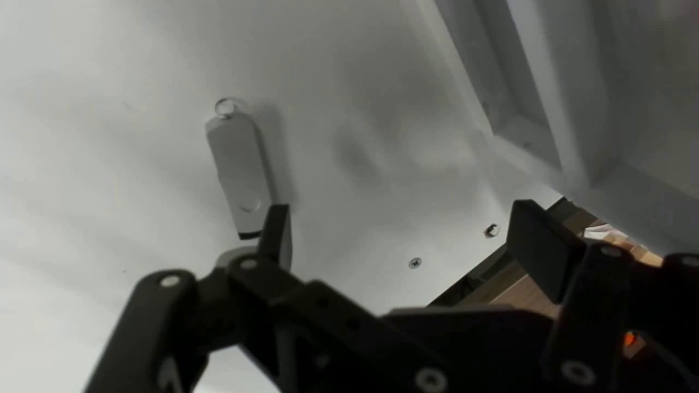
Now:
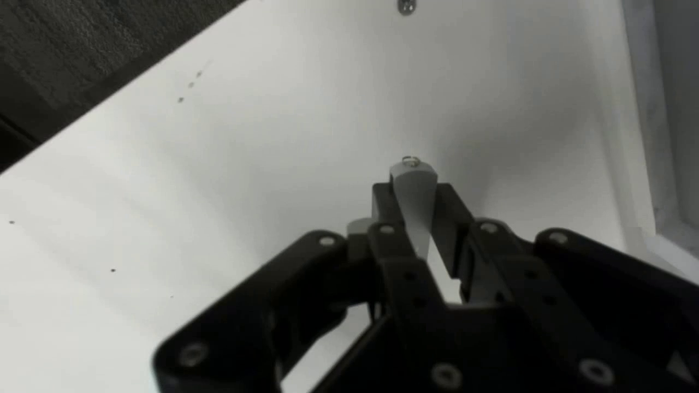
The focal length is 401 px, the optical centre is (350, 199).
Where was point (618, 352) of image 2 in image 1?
on the gripper
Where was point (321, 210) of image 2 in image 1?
[58, 156]
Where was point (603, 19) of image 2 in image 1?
out of view
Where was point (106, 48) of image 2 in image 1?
out of view
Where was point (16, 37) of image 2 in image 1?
out of view
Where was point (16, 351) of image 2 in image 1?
out of view
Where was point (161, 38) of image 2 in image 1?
out of view
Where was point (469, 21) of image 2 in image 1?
out of view
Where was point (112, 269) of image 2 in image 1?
out of view
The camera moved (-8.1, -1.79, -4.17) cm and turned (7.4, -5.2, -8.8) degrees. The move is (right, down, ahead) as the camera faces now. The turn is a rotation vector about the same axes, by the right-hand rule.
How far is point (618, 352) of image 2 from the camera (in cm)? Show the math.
Match in image 1: it moves with the camera, so can't triangulate
Estimated depth ≈ 7.5 cm
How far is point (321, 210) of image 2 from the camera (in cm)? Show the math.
Match in image 1: (58, 156)
Lens distortion: small
With the camera's turn undone = (58, 156) rotated by (-7.4, 5.2, 8.8) degrees = (119, 170)
Parallax in x = 119 − 321 = -202 px
Pixels from centre = 119 − 350 = -231 px
Depth = (focal length × move right − pixels from centre × move ahead) ÷ parallax = (401 × (-8.1) − (-231) × (-4.17)) ÷ (-202) = (-3248.1 − 963.27) ÷ (-202) = -4211.37 ÷ (-202) = 20.8 cm
